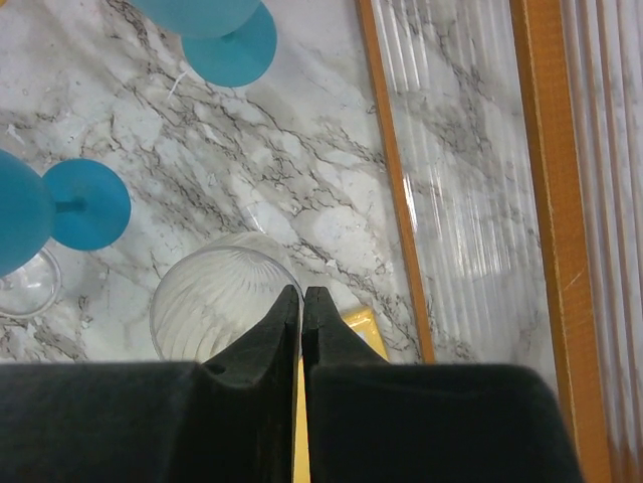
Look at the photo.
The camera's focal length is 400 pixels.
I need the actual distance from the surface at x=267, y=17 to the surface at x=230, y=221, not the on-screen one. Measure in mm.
~165 millimetres
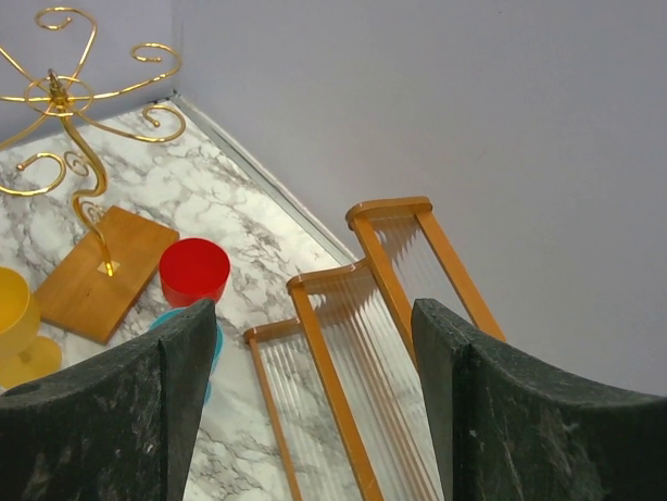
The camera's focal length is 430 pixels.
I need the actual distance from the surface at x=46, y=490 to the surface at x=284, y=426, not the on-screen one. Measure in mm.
~578 millimetres
